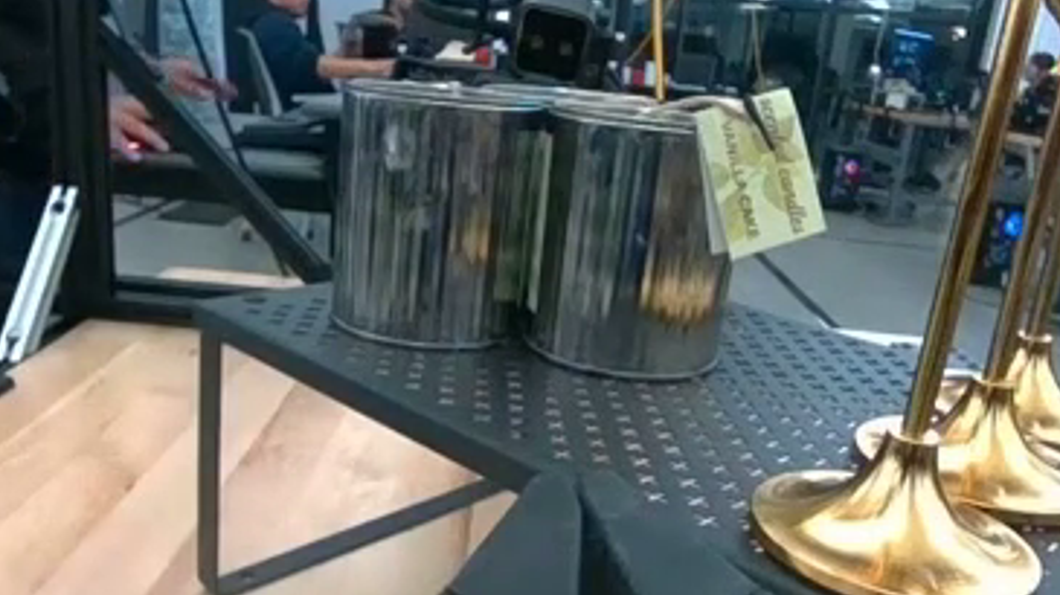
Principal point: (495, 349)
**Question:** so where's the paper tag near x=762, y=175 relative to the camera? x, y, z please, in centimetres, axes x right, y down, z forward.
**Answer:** (9.2, -5.9, 31.3)

